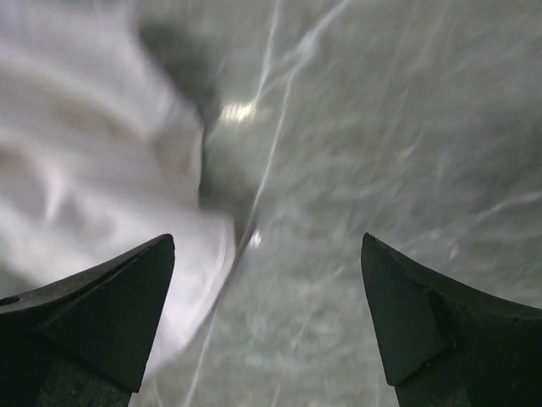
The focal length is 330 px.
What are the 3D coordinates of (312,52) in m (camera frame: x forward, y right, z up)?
(0.235, 0.024, 0.105)

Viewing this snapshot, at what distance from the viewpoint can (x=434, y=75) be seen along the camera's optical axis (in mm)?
227

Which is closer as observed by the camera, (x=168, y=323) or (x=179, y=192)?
(x=179, y=192)

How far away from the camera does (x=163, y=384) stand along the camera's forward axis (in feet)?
1.034

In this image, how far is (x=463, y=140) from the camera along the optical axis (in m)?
0.233

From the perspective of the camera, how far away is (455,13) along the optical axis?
0.217 meters

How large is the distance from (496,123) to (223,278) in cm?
22.6

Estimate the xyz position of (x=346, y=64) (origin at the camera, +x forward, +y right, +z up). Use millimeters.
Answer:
(233, 49, 97)

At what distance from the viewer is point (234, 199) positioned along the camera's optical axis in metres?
0.266

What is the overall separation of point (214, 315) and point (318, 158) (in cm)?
16.2

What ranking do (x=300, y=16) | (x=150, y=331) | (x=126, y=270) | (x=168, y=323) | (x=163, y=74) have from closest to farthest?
(x=126, y=270) < (x=150, y=331) < (x=300, y=16) < (x=163, y=74) < (x=168, y=323)

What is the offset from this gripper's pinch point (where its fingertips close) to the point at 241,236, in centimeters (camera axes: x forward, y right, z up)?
(12.2, -2.4, -0.9)

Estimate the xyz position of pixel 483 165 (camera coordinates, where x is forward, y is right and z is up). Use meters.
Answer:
(0.235, 0.147, 0.026)

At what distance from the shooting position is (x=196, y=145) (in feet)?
0.854

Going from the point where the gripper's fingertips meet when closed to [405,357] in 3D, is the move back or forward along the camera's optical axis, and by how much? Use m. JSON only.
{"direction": "back", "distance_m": 0.053}

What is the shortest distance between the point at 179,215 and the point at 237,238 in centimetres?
5.0

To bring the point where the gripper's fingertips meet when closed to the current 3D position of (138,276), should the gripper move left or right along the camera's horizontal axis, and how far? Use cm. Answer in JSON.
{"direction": "left", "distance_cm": 4.2}

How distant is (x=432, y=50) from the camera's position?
0.224 metres

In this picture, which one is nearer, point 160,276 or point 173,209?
point 160,276

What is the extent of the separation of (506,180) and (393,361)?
7.53 inches

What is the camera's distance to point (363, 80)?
23.4 cm

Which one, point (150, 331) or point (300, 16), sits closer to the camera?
point (150, 331)

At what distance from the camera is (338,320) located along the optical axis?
276 millimetres

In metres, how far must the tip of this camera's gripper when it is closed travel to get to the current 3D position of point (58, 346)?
0.089

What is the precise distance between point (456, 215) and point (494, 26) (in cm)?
12.9

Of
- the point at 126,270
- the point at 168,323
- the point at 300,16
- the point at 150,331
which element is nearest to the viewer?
the point at 126,270

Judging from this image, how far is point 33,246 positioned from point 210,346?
166mm
